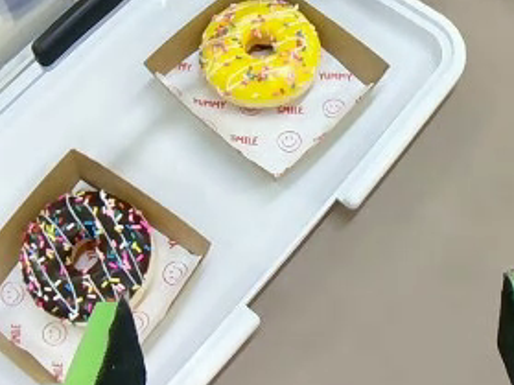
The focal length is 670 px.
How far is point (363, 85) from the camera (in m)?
0.523
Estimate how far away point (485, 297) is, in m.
0.449
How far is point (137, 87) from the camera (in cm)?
52.4
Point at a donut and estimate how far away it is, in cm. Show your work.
Position in the image: (260, 46)
Opposite edges: (201, 53), (319, 53)
Size in pixels = 319 - 201 = 118 px
Physical size ≈ 9.0 cm
Depth = focal length * physical size / size in pixels = 670 * 9.0 / 118 = 51.1 cm
